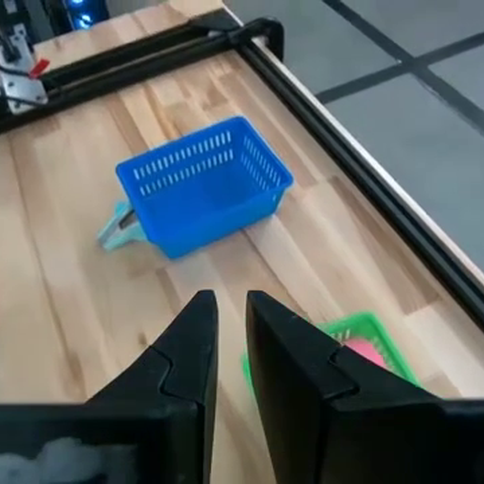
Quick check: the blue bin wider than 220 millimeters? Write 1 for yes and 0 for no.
0
